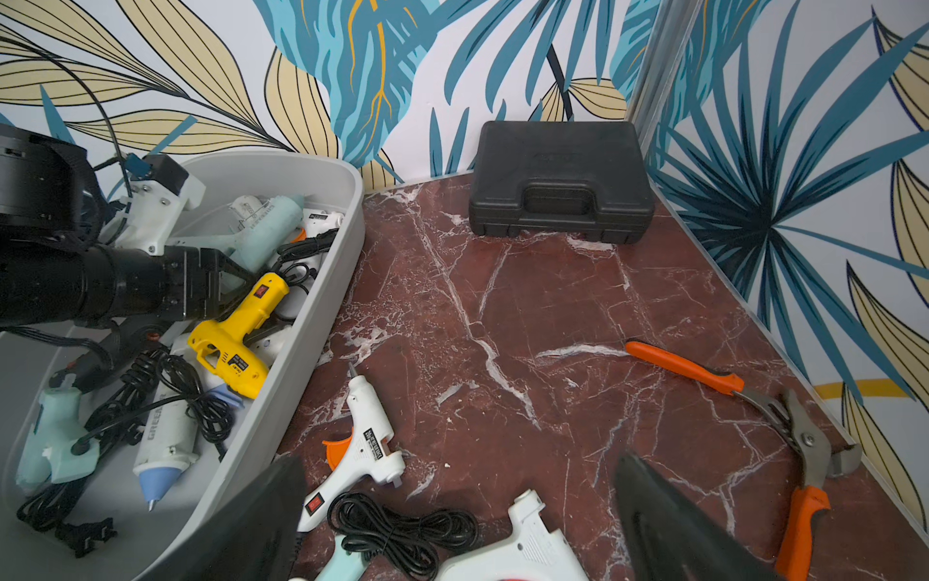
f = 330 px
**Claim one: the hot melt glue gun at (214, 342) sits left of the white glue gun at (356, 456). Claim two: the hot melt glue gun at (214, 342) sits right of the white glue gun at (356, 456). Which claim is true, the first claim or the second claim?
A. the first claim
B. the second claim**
A

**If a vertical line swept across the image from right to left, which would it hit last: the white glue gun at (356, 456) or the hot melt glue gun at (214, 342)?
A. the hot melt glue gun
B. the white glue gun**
A

